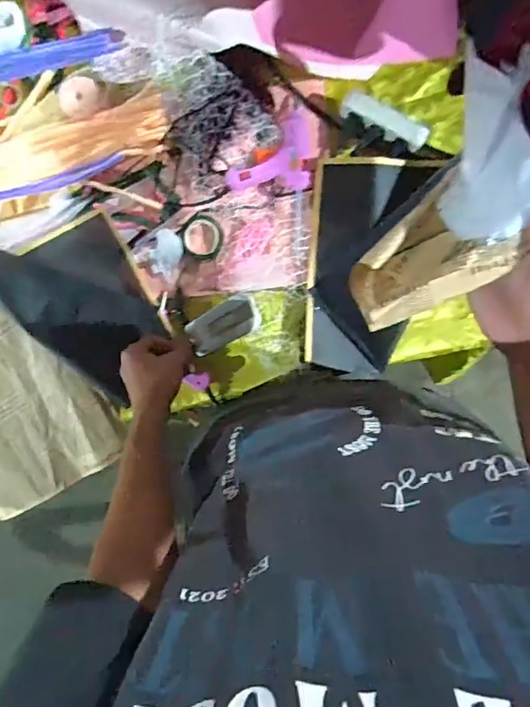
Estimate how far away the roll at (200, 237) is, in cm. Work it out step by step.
Edges: (202, 214), (202, 259)
Actual span ≈ 6.5 cm
Span in the image = 259 − 214 = 45 px
Focal length ≈ 490 px
Depth = focal length × actual span / span in the image = 490 × 6.5 / 45 = 70.8 cm
